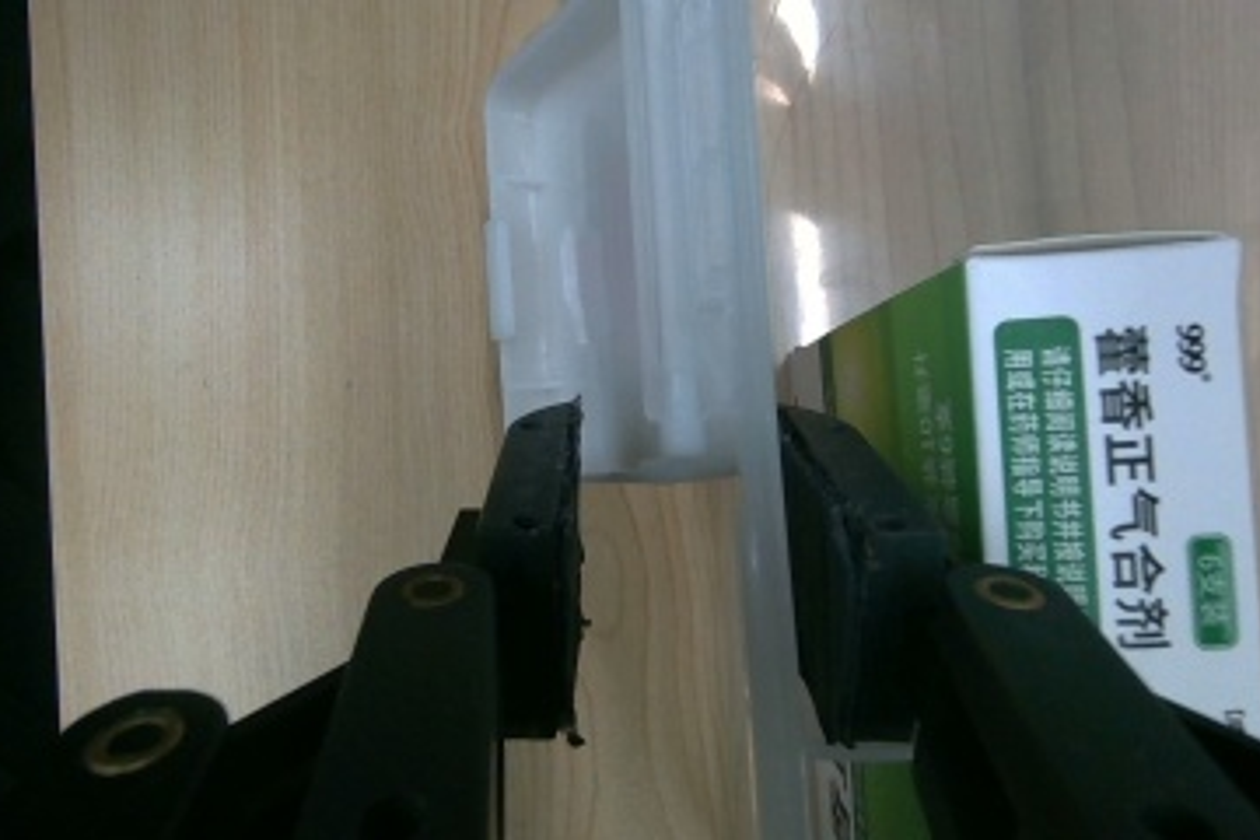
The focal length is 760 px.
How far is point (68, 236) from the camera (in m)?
0.181
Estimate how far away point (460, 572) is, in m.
0.073
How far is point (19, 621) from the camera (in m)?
0.244
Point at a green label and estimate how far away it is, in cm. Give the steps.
Location: (1037, 344)
Edges: (1037, 319), (1052, 577)
Size in the image = sqrt((1052 - 1037)**2 + (577 - 319)**2) = 258 px
True size ~ 2.7 cm
Depth = focal length * true size / size in the image = 760 * 2.7 / 258 = 8.0 cm
